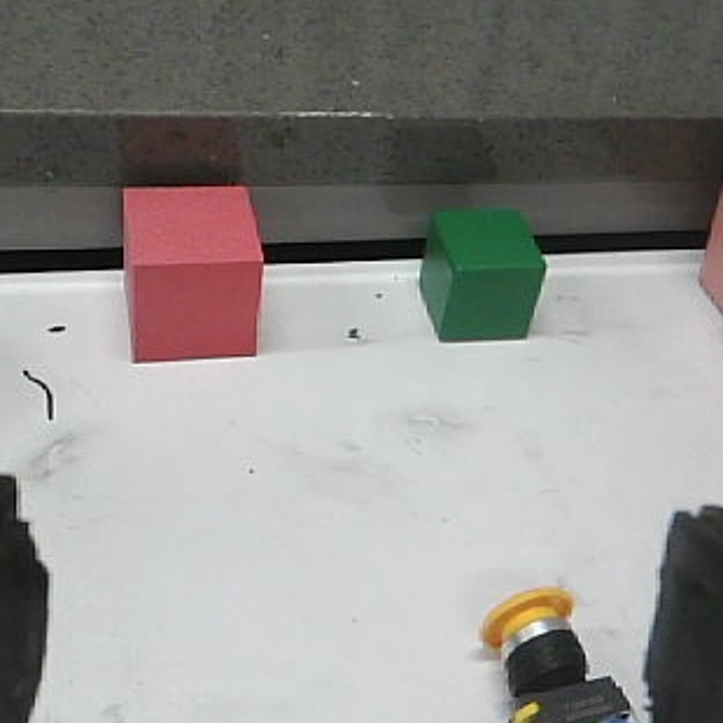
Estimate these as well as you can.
The pink cube at pixel (192,243): how wide? -> 6.0 centimetres
